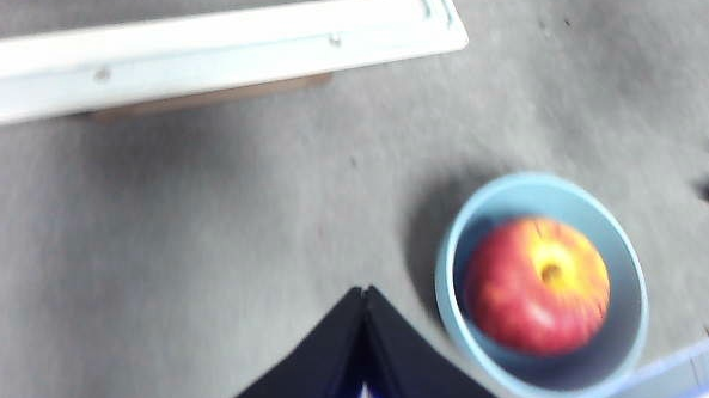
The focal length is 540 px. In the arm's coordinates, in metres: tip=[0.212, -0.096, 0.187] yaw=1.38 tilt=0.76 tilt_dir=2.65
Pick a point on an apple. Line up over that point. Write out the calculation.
Apple: pixel (536, 288)
Where the gripper would land: (272, 368)
Offset right in the picture ≈ 0.123 m
Offset up in the picture ≈ 0.036 m
Picture right, in the arm's axes = (cos(yaw), sin(yaw)) = (cos(1.38), sin(1.38)) = (0.190, 0.982)
Picture up, in the arm's axes = (-sin(yaw), cos(yaw)) = (-0.982, 0.190)
Move = offset right × picture right + offset up × picture up = 0.123 × (0.190, 0.982) + 0.036 × (-0.982, 0.190) = (-0.012, 0.128) m
New position = tip + move = (0.212, -0.096) + (-0.012, 0.128) = (0.200, 0.032) m
Length of the move = √((-0.012)² + 0.128²) = 0.129 m
Lined up already (within 0.02 m)? 0.129 ≥ 0.02, so no
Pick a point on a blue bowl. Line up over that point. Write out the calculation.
Blue bowl: pixel (575, 379)
Where the gripper would land: (272, 368)
Offset right in the picture ≈ 0.154 m
Offset up in the picture ≈ -0.006 m
Picture right, in the arm's axes = (cos(yaw), sin(yaw)) = (cos(1.38), sin(1.38)) = (0.190, 0.982)
Picture up, in the arm's axes = (-sin(yaw), cos(yaw)) = (-0.982, 0.190)
Move = offset right × picture right + offset up × picture up = 0.154 × (0.190, 0.982) + (-0.006) × (-0.982, 0.190) = (0.035, 0.150) m
New position = tip + move = (0.212, -0.096) + (0.035, 0.150) = (0.247, 0.054) m
Length of the move = √(0.035² + 0.150²) = 0.154 m
Lined up already (within 0.02 m)? 0.154 ≥ 0.02, so no
